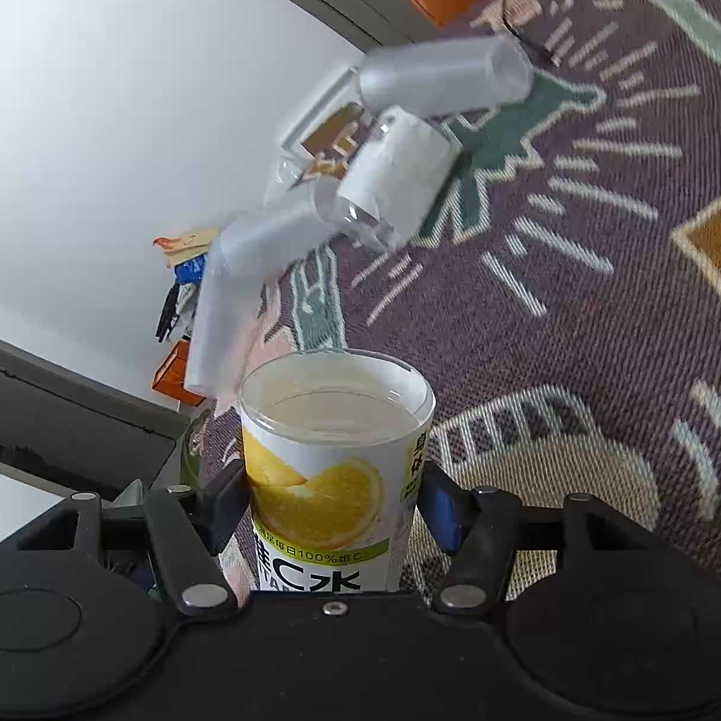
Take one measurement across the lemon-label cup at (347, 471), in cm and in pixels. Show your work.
Real span ≈ 4.6 cm
Edge pixels: (246, 471), (421, 471)
Span in pixels = 421 - 246 = 175 px
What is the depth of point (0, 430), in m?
2.391
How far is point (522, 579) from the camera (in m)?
0.142
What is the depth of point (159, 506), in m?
0.088
